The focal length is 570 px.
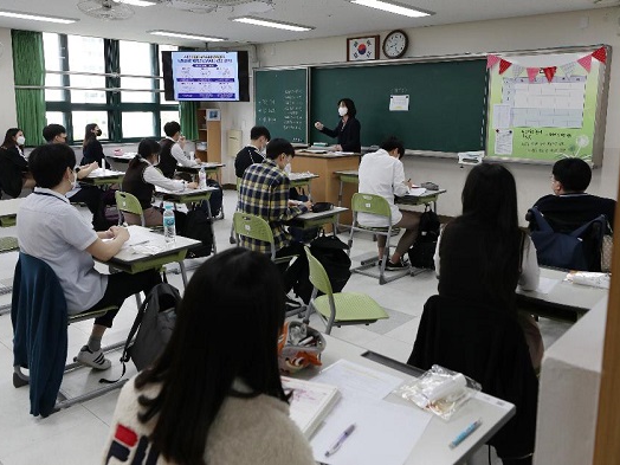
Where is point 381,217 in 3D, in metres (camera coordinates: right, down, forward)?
(0.64, -0.14, 5.15)

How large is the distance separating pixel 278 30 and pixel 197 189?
11.8 feet

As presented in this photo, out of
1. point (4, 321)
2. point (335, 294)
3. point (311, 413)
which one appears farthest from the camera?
point (4, 321)

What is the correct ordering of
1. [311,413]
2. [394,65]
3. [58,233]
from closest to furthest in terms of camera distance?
[311,413], [58,233], [394,65]

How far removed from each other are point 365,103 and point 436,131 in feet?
4.07

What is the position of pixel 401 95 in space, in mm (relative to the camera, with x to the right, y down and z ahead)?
(1273, -1905, 7942)

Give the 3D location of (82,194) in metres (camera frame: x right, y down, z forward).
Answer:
(-2.69, -0.45, 6.86)

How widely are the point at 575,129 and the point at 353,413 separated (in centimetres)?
603

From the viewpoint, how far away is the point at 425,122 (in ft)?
25.6

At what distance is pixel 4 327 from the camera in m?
4.03

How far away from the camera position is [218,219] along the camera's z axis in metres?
7.87

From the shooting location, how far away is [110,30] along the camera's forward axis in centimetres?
855

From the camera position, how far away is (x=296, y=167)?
7385mm

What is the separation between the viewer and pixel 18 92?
8.80m

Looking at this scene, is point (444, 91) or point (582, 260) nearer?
point (582, 260)

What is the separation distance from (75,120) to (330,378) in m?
9.13

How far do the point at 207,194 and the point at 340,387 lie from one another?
4612 mm

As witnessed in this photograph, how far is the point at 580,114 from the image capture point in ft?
21.1

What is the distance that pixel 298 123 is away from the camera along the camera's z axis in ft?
30.6

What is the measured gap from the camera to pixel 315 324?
416 centimetres

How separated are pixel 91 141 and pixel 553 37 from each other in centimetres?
626

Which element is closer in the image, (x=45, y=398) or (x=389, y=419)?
(x=389, y=419)

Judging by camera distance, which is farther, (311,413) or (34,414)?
(34,414)
